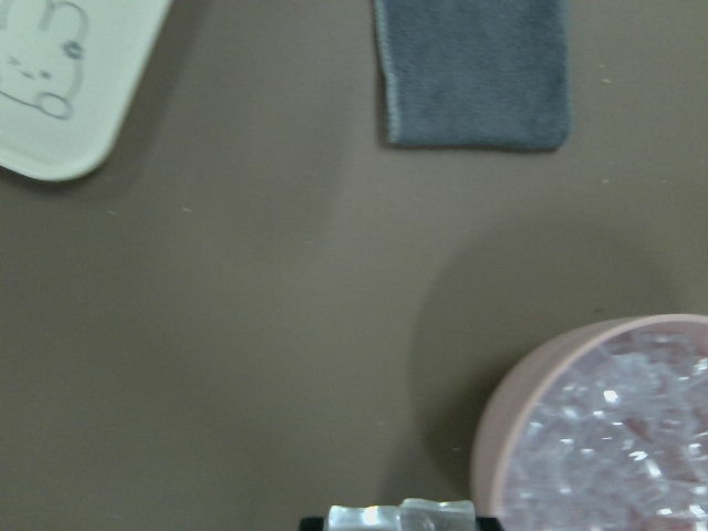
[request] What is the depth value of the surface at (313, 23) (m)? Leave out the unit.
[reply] 0.314
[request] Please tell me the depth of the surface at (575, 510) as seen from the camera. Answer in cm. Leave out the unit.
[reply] 29.3
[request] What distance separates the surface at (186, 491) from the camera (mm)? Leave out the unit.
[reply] 311
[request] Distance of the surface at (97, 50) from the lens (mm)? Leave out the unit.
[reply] 291
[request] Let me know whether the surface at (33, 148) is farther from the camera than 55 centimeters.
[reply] no
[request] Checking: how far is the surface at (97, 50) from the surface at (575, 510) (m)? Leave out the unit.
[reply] 0.380
